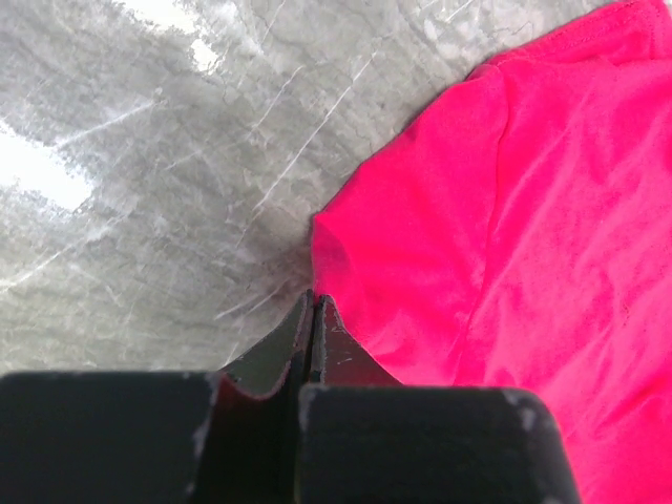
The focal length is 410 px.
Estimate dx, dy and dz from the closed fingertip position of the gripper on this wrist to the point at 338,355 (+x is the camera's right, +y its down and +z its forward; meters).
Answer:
(0.007, 0.004, -0.059)

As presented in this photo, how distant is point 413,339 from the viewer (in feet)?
0.806

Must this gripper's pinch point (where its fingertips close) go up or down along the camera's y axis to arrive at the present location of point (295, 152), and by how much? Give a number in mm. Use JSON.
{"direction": "up", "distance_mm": 64}

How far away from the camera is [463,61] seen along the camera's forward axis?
0.198m

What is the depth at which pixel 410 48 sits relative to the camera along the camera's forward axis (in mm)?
186

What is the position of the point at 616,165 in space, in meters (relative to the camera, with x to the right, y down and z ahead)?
(0.182, -0.057, 0.262)

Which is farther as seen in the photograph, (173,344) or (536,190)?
(536,190)

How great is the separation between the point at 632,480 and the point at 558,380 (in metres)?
0.295

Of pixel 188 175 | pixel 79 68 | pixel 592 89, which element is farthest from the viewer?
pixel 592 89

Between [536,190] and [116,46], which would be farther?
[536,190]

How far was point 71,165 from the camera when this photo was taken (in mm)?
155

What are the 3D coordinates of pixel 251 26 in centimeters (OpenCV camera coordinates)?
(-3.2, -8.9, 15.9)

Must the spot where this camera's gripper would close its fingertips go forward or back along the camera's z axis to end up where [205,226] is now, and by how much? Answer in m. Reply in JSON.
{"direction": "forward", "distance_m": 0.034}

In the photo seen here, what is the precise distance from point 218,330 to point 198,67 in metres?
0.121

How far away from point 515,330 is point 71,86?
0.286 meters

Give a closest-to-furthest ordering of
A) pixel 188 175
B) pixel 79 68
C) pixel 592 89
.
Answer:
1. pixel 79 68
2. pixel 188 175
3. pixel 592 89

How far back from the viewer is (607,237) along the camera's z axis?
0.292m

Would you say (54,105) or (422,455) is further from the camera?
(54,105)

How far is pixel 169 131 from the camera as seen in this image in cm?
16.3

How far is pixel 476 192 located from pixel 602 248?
136 millimetres

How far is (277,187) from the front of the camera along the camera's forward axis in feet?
0.620

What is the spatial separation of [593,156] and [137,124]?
0.258m

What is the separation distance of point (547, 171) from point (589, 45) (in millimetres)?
68

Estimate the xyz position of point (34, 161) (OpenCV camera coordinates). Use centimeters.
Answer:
(-11.1, -3.5, 15.0)

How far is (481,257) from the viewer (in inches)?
9.62

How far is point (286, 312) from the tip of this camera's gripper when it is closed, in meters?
0.073

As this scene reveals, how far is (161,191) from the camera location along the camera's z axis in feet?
0.562
